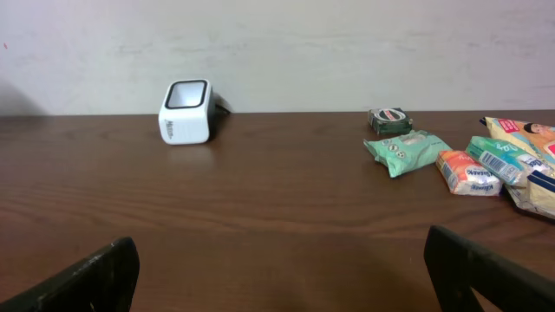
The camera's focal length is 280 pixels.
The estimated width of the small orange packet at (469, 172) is 5 centimetres.
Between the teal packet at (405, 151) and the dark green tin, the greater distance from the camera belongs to the dark green tin.
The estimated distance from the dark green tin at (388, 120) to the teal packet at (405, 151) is 12 centimetres.
